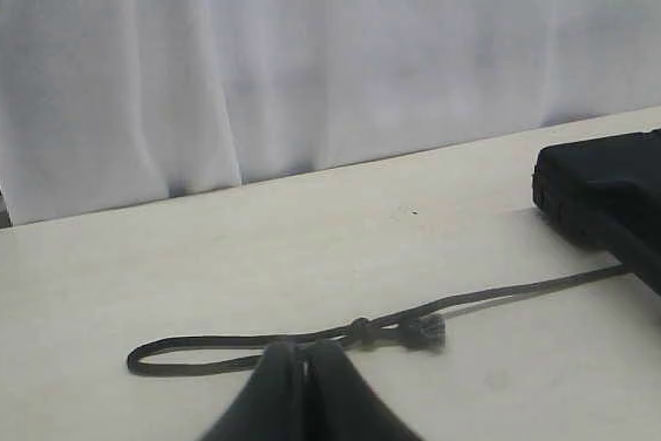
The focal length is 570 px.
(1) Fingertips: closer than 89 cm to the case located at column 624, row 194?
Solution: Yep
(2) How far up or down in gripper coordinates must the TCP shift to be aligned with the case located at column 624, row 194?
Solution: Down 3.8 cm
